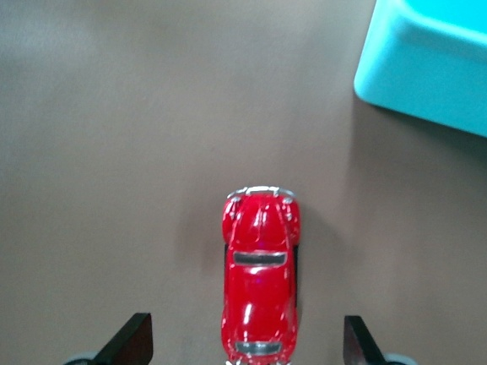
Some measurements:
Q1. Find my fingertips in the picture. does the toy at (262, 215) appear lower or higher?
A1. Higher

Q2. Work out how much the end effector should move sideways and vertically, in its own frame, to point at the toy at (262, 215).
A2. 0.2 in to the right, then 2.0 in up

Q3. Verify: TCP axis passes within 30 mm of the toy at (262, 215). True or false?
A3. False

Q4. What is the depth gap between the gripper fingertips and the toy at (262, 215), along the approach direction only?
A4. 1.3 in

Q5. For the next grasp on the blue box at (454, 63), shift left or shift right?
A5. Right

